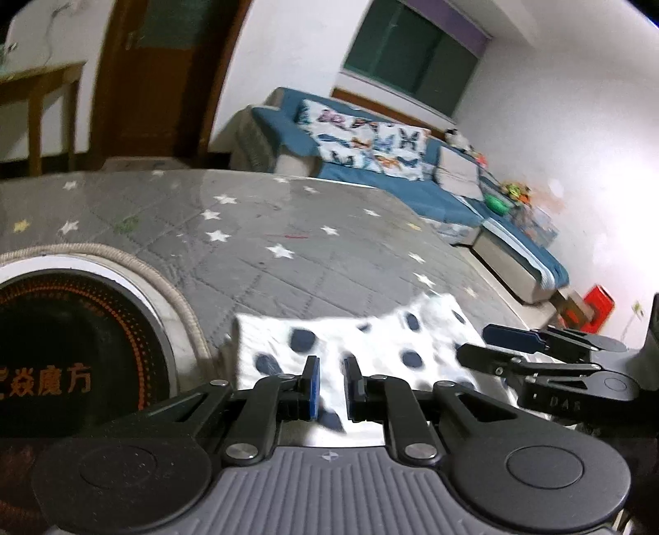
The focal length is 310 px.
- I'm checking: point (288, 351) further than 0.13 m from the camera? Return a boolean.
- True
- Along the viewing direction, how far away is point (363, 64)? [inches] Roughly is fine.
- Its depth is about 93 in.
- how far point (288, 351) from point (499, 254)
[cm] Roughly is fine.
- approx 244 cm
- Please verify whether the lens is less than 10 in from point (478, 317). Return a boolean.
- False
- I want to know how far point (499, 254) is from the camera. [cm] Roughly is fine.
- Close to 219 cm.
